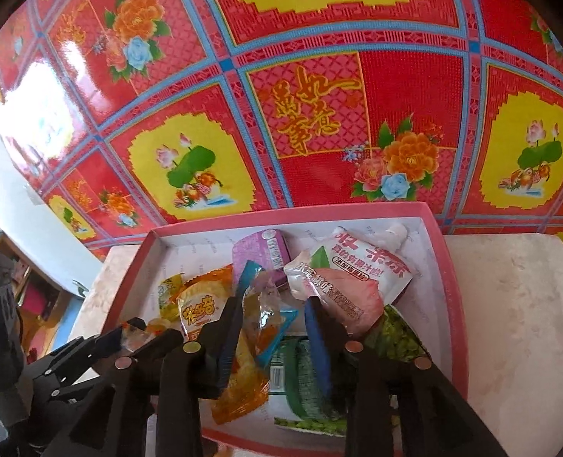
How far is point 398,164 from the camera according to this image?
14.2 centimetres

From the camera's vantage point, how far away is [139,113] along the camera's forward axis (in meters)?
0.139

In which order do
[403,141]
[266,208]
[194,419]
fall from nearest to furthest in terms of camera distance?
[194,419]
[403,141]
[266,208]

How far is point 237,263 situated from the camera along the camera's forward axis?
0.188 m

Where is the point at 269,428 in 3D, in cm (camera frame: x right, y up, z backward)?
(-0.6, -12.7, -10.7)

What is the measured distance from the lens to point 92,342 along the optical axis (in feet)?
0.405

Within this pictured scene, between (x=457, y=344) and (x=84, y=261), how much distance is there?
85.7 centimetres

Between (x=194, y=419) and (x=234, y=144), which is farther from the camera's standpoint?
(x=234, y=144)

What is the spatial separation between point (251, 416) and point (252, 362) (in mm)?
43

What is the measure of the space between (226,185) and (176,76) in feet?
0.323

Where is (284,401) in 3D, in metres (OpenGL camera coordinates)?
(0.002, -0.089, -0.096)

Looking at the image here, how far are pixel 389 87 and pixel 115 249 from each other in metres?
0.395

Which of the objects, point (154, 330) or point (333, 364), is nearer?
point (333, 364)

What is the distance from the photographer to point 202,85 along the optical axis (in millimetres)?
123

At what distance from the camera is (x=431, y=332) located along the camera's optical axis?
120mm

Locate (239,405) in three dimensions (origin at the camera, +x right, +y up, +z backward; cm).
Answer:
(-2.7, -11.5, -11.8)

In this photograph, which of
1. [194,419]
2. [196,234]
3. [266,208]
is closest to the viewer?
[194,419]

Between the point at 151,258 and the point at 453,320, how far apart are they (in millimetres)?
285

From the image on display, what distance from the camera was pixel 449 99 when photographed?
9.6cm

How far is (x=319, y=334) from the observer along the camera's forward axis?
0.280 ft

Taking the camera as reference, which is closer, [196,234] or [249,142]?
[249,142]

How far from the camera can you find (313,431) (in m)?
0.088

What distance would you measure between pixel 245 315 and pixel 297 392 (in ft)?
0.201
